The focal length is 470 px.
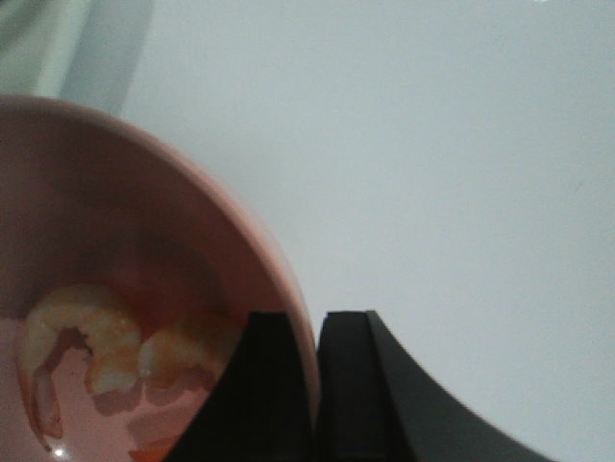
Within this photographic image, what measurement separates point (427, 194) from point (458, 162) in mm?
37

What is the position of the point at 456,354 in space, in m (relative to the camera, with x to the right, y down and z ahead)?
(0.102, 0.090, 0.318)

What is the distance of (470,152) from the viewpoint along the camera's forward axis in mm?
342

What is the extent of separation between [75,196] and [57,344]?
0.052m

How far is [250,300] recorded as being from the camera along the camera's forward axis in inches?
6.16

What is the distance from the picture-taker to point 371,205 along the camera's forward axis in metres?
0.311

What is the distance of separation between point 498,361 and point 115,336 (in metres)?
0.264

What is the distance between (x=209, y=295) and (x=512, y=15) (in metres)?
0.337

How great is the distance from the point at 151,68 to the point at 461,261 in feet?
0.770

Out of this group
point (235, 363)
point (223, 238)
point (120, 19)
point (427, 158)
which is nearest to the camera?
point (235, 363)

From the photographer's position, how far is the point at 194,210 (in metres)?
0.151

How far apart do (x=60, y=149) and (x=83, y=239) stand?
1.41 inches

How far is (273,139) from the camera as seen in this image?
0.968 ft

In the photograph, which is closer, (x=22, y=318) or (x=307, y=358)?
(x=307, y=358)

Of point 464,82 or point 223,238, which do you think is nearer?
point 223,238

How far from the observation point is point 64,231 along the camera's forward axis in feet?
0.511

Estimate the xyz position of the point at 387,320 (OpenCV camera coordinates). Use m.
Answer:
(0.054, 0.064, 0.305)

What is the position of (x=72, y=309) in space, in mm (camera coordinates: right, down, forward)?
(-78, 30, 160)

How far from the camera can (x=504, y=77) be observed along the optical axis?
0.360 metres

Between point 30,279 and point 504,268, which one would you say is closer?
point 30,279

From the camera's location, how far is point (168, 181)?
0.474 ft

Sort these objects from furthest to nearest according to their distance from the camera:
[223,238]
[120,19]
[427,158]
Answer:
[427,158], [120,19], [223,238]

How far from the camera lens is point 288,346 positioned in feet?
0.305
